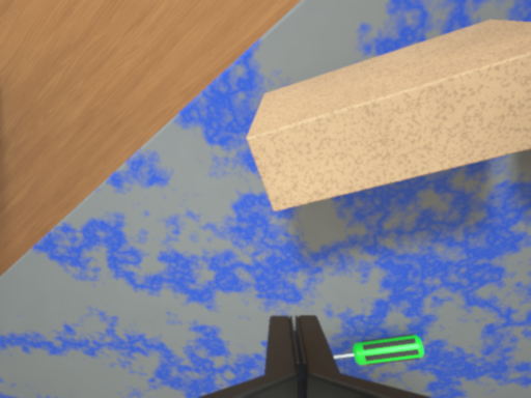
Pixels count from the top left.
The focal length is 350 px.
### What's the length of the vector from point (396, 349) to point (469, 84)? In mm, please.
271 mm.

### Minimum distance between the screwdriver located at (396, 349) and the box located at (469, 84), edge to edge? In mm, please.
215 mm.

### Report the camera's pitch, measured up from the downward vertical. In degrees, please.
29 deg.

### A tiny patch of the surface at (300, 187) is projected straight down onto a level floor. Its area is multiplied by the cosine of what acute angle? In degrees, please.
0 deg.

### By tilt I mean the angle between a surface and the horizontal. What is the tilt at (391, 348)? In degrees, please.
54 deg.

